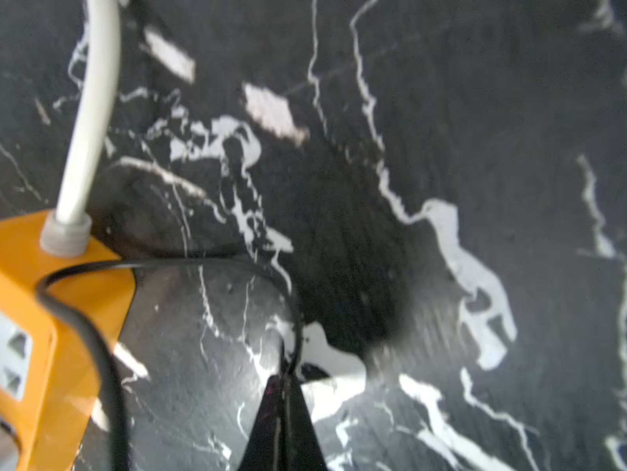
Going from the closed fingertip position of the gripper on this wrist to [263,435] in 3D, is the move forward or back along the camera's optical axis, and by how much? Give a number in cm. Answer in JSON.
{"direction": "back", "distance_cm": 2.9}

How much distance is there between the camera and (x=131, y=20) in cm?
7.4

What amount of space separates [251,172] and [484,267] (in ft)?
0.237

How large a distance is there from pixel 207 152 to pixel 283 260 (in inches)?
1.60

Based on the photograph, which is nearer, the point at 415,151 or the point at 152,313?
the point at 415,151

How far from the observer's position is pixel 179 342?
0.337 feet

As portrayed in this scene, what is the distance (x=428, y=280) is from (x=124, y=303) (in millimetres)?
111

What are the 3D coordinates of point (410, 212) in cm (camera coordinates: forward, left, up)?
(7.8, -2.7, 0.6)

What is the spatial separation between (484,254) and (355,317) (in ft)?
0.133

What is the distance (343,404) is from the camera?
9.8 centimetres

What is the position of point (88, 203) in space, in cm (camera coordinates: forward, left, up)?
(9.2, 8.6, 1.2)

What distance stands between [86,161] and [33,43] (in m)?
0.049

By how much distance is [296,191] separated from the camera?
0.265 feet

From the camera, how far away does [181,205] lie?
0.087 m

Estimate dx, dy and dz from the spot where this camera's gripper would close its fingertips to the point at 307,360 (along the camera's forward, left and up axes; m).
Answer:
(0.002, -0.007, 0.009)

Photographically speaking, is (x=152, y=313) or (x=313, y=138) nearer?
(x=313, y=138)

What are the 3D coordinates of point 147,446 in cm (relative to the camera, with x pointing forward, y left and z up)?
(12.3, 8.5, -9.9)

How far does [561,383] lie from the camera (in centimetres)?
8.5

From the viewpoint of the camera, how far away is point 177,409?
11.3cm

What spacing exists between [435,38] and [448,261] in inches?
2.12

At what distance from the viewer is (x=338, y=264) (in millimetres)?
85

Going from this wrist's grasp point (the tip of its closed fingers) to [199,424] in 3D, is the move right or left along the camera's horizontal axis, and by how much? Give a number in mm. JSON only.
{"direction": "left", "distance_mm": 42}

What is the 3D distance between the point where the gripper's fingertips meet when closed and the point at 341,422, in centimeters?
2.5

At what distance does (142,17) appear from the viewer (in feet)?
0.239
